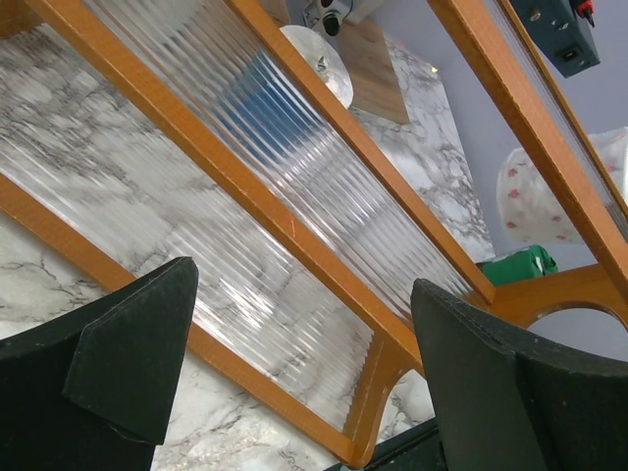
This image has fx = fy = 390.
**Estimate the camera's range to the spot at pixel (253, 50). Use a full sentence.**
The estimated depth of the spot at pixel (253, 50) from the camera is 27 cm.

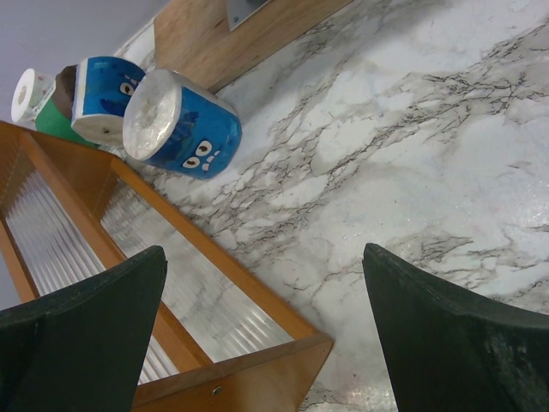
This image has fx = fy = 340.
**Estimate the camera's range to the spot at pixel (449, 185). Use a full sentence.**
The estimated depth of the spot at pixel (449, 185) from the camera is 28 cm.

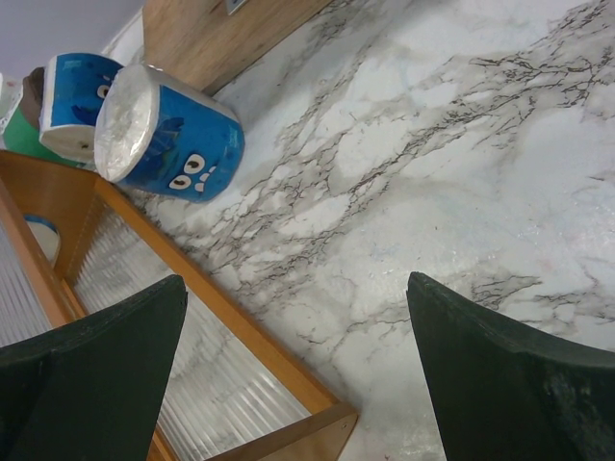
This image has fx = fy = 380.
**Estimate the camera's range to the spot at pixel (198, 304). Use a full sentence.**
The estimated depth of the spot at pixel (198, 304) from the camera is 40 cm.

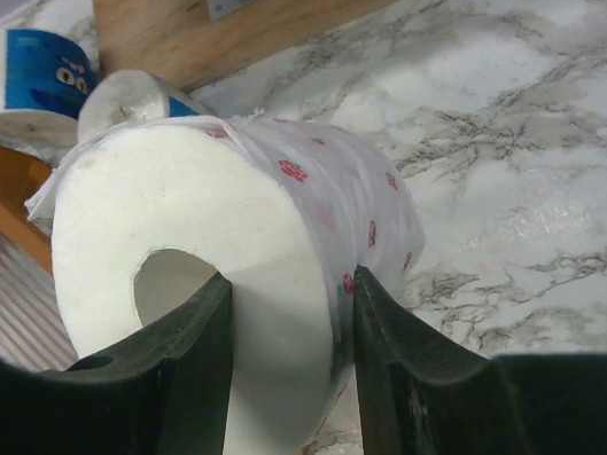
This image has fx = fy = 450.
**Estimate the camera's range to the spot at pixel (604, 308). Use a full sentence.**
The estimated depth of the spot at pixel (604, 308) from the camera is 34 cm.

